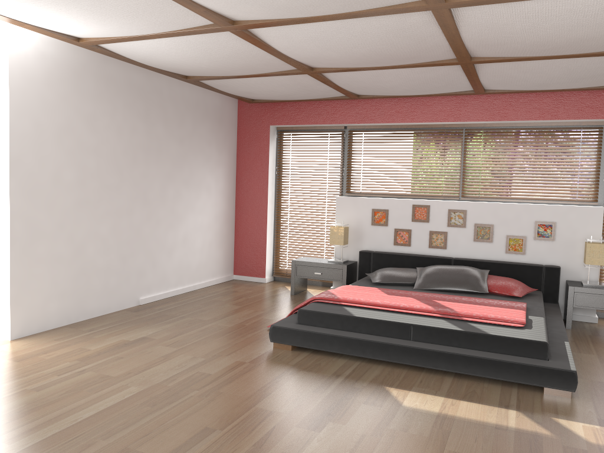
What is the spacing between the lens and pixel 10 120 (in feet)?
13.2

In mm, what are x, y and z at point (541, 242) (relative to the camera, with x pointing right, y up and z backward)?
(2558, -167, -5580)

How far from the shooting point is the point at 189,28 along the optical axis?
368cm

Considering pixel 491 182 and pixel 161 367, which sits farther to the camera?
pixel 491 182

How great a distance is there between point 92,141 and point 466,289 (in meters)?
3.80

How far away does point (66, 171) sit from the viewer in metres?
4.55

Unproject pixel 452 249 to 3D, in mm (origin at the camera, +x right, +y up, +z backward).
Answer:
(1710, -259, -5957)

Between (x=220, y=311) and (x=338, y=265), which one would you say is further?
(x=338, y=265)

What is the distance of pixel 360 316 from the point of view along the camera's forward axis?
405 centimetres

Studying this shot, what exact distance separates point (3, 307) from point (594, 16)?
4.61 meters

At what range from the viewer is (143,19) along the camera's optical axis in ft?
11.1

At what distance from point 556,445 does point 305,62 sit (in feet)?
11.1

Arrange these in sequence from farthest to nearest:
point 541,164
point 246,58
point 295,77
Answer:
1. point 541,164
2. point 295,77
3. point 246,58

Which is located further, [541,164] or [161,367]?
[541,164]

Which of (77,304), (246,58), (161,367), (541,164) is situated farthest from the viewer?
(541,164)

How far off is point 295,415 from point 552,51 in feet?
10.3

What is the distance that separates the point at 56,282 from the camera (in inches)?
178

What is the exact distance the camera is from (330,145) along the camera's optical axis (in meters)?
6.76

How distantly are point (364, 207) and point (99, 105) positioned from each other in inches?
125

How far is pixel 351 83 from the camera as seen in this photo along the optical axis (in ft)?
17.2

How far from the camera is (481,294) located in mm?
5111

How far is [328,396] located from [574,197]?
3947mm

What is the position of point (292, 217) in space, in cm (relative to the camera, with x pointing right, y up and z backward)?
(-13, 12, -706)
